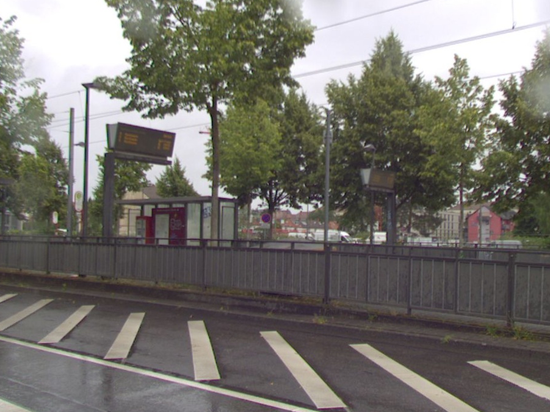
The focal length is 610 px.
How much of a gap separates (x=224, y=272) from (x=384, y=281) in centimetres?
332

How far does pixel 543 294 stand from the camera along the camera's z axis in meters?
7.22

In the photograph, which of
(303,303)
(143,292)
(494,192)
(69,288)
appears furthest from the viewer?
(494,192)

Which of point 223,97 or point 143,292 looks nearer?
point 223,97

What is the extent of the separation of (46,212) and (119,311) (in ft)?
179

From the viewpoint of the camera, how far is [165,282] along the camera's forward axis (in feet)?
39.2

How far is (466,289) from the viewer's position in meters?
7.87

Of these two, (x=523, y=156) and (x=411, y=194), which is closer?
(x=523, y=156)

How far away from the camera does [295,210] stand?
1699 inches

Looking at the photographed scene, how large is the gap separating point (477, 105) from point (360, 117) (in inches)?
541

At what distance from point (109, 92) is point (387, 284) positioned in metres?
7.17

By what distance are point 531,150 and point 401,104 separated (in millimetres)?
6894

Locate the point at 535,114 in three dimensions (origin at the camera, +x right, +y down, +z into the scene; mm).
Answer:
(11921, -4055, 27739)

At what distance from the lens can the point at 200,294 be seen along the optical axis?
11103mm

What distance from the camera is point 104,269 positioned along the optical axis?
43.7 feet

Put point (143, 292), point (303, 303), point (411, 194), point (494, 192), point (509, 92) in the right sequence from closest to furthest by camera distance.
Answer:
point (303, 303)
point (143, 292)
point (509, 92)
point (494, 192)
point (411, 194)

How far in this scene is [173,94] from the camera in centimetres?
1221

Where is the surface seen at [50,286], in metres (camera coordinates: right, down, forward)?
(-5.32, 1.86, 14.54)

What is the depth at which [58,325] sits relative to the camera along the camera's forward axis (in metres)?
9.49

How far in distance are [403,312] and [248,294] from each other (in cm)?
303

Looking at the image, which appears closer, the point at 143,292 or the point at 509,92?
the point at 143,292

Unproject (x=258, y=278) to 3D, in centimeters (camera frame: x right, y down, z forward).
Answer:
(-27, 121, 1033)

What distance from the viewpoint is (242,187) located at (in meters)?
26.6
